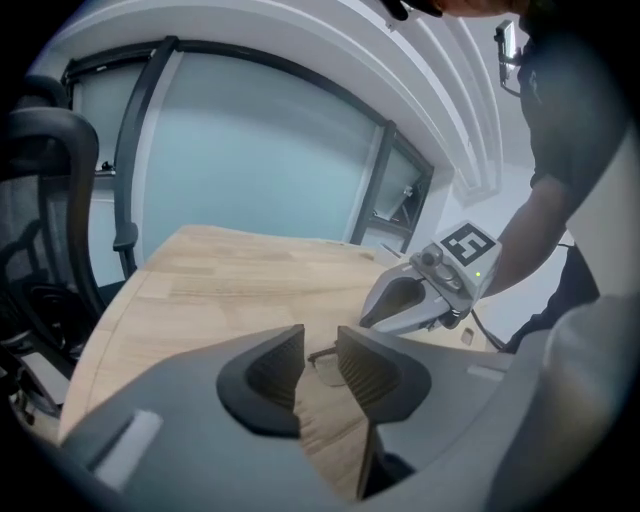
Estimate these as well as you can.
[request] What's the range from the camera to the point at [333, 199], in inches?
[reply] About 47.3 in.
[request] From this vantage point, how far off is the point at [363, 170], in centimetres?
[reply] About 122.0 cm.
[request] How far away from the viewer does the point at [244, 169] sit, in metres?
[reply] About 0.806 m.
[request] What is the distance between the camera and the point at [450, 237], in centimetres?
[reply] About 16.3 cm.
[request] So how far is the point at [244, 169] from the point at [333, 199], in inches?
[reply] About 27.7 in.
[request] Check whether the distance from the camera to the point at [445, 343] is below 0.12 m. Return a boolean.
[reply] False
